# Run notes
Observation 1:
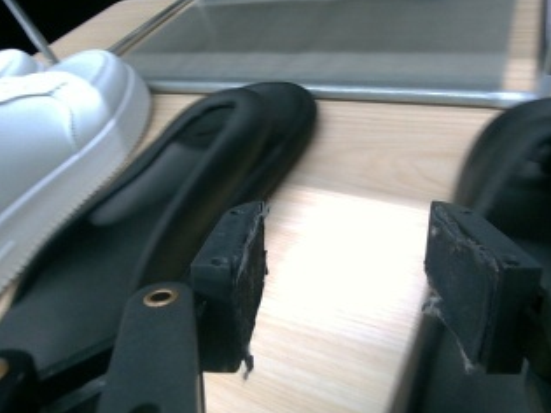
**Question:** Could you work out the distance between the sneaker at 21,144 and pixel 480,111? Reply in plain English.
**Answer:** Measured in 3D, the distance from the sneaker at 21,144 to pixel 480,111 is 30.5 cm.

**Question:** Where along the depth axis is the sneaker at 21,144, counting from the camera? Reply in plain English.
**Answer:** The estimated depth of the sneaker at 21,144 from the camera is 26.1 cm.

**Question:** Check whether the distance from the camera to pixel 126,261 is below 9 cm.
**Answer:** Nope.

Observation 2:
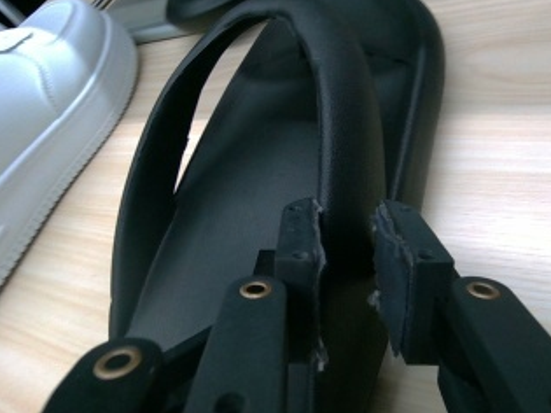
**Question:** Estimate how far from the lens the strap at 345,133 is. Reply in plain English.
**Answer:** Seen from the camera, the strap at 345,133 lies at a depth of 8.9 cm.

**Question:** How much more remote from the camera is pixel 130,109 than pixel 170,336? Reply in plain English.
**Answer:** The front-to-back separation from pixel 170,336 back to pixel 130,109 is 13.7 cm.

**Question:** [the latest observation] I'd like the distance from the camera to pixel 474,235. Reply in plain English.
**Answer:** Pixel 474,235 lies at roughly 12.9 cm from the camera.

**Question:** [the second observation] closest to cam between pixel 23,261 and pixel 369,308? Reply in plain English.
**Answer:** Depth-wise, of pixel 23,261 and pixel 369,308, the nearer is pixel 369,308.

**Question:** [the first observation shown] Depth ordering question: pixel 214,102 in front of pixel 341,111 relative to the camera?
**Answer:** Yep.

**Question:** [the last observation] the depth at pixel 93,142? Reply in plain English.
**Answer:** Relative to the camera, pixel 93,142 sits at a depth of 26.8 cm.

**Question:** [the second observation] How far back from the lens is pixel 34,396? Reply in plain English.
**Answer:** As far as I can tell, pixel 34,396 is 17.5 cm from the camera.

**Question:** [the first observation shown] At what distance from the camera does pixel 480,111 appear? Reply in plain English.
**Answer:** Relative to the camera, pixel 480,111 sits at a depth of 24.8 cm.

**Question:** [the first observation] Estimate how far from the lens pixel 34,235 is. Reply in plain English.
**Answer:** Pixel 34,235 has a depth from the camera of 27.1 cm.

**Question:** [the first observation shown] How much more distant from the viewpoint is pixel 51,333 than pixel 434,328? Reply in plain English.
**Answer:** Seen from the camera, pixel 51,333 lies further off than pixel 434,328 by about 5.3 cm.

